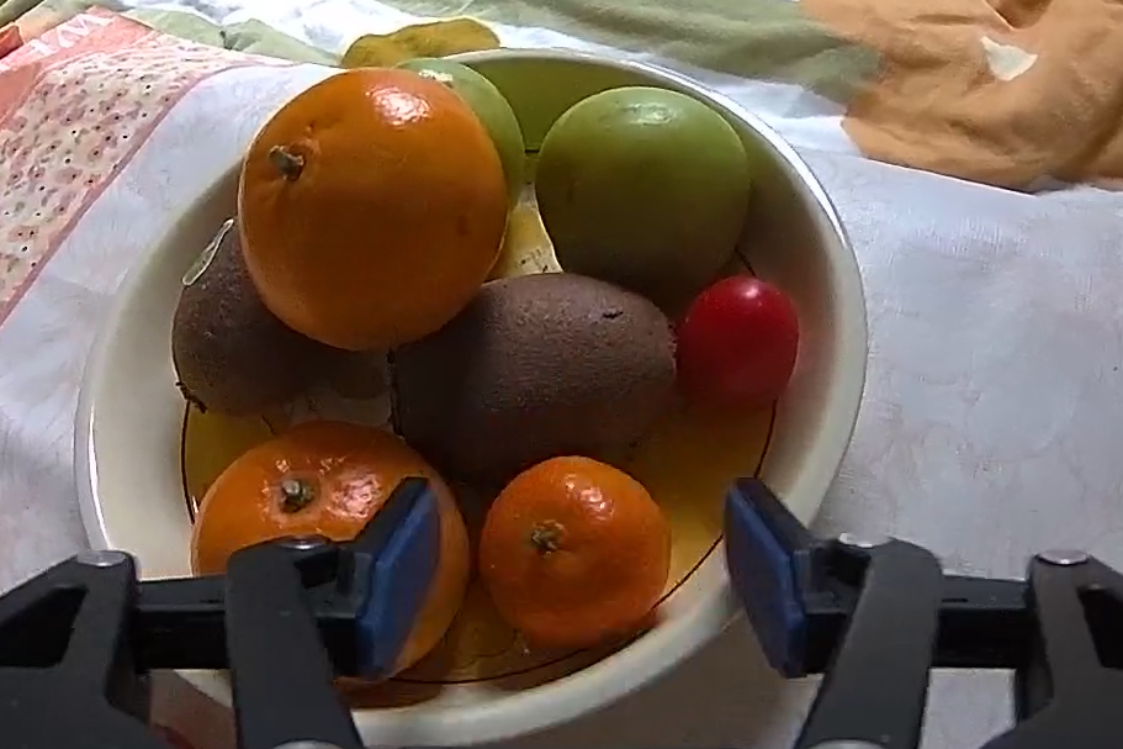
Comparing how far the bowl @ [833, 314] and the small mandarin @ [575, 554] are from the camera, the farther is the bowl.
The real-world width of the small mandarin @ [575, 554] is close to 4 cm.
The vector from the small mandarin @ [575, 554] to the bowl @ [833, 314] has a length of 8 cm.
